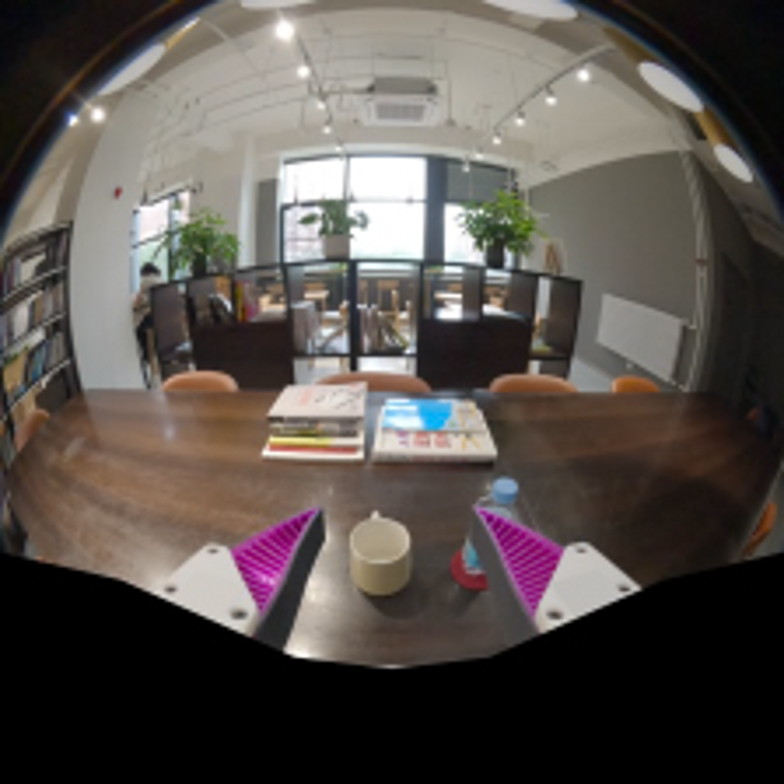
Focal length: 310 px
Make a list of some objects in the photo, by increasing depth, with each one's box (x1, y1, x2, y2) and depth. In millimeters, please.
- red coaster: [452, 550, 486, 592], 383 mm
- beige mug: [350, 511, 410, 595], 400 mm
- book: [270, 382, 368, 424], 761 mm
- book: [382, 399, 486, 430], 811 mm
- orange chair: [161, 371, 238, 392], 1038 mm
- orange chair: [318, 371, 430, 392], 1069 mm
- orange chair: [490, 374, 578, 396], 1078 mm
- orange chair: [612, 374, 662, 392], 1114 mm
- green potted plant: [154, 206, 238, 280], 1509 mm
- green potted plant: [458, 189, 542, 270], 1627 mm
- green potted plant: [298, 200, 368, 259], 1683 mm

